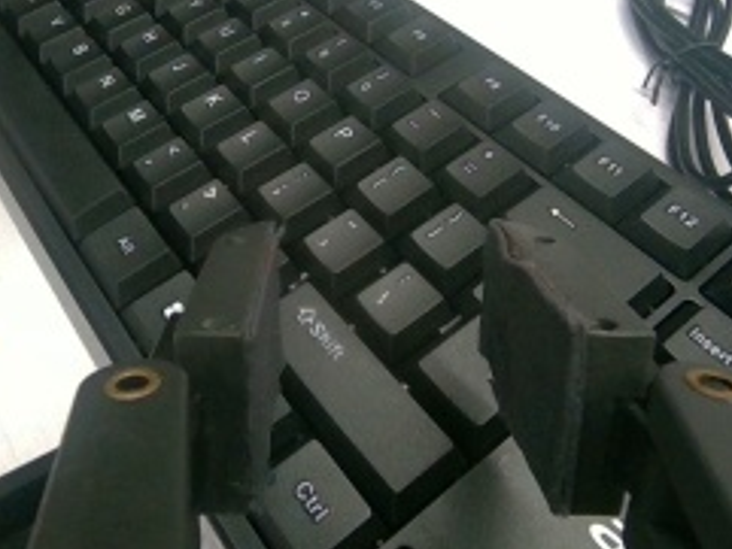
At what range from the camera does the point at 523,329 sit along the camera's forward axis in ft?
0.28

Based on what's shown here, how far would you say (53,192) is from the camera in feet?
0.52

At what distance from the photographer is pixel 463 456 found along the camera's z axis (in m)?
0.12

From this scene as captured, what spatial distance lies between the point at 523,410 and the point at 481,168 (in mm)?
80

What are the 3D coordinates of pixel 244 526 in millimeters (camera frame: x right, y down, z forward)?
(-22, 44, 118)

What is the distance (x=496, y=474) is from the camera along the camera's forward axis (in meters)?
0.12

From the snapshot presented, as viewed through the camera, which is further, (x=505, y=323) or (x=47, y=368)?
(x=47, y=368)

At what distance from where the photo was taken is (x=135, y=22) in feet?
0.64

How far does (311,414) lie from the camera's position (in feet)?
0.42

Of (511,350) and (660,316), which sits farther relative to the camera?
(660,316)

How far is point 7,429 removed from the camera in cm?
14.3

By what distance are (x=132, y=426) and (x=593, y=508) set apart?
0.05 m

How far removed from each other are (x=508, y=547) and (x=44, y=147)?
145 mm

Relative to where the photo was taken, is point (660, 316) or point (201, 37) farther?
point (201, 37)

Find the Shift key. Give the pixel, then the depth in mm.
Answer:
(350,377), 128 mm

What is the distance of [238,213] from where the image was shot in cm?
15.2

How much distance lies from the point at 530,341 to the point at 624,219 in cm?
7.9

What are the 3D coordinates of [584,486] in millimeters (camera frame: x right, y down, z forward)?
(25, 24, 79)
